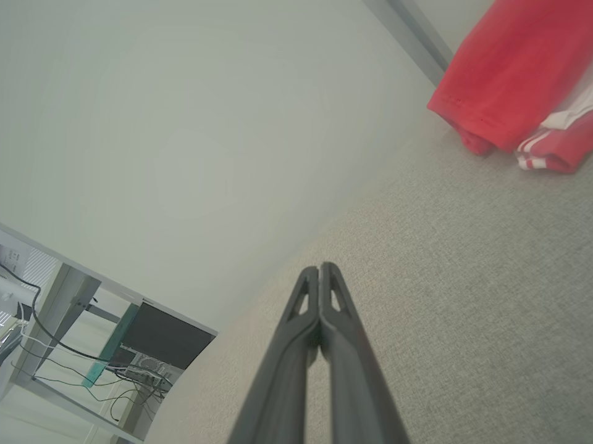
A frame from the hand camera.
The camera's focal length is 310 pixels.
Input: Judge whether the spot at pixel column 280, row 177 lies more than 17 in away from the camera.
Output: yes
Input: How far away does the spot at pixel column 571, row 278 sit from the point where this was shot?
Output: ~5.8 in
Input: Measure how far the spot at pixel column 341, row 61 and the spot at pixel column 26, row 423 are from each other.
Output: ~117.1 in
